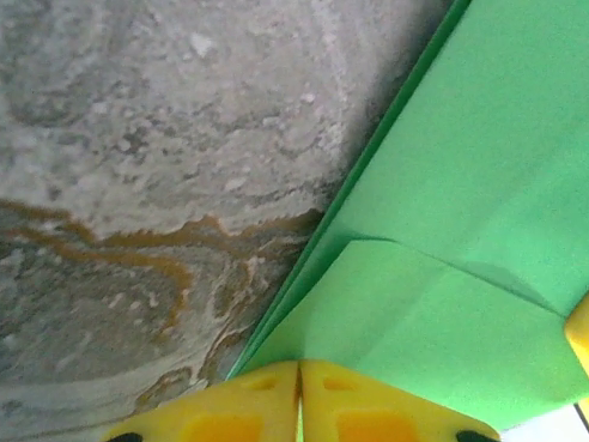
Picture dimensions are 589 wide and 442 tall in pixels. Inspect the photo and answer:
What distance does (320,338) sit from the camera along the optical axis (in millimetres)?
88

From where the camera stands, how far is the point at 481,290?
0.100 m

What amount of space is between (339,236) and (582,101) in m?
0.050

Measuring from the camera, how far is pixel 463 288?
9.9 cm

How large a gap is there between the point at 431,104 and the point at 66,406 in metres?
0.071

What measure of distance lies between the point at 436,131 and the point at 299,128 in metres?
0.026

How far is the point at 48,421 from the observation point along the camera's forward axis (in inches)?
2.58

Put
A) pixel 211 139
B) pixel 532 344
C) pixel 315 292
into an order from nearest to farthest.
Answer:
pixel 211 139 → pixel 315 292 → pixel 532 344

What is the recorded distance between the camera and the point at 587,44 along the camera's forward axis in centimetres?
7.8

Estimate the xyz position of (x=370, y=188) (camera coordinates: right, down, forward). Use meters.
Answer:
(0.013, -0.005, 0.078)

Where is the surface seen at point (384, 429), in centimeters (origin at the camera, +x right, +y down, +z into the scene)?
(1.4, 3.1, 7.1)

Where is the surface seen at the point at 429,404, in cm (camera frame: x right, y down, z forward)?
(2.0, 2.8, 7.1)

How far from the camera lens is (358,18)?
6.2 cm

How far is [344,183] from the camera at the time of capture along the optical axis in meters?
0.077

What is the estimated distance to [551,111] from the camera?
0.083m

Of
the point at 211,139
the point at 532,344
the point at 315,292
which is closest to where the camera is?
the point at 211,139

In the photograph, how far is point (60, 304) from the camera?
0.058 meters

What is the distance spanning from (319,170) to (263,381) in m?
0.037

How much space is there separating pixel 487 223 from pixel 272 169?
0.049m

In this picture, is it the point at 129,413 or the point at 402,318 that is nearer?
the point at 129,413

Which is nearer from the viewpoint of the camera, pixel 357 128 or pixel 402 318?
pixel 357 128

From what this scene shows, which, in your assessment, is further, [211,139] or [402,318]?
[402,318]

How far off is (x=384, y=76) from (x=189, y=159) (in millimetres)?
33
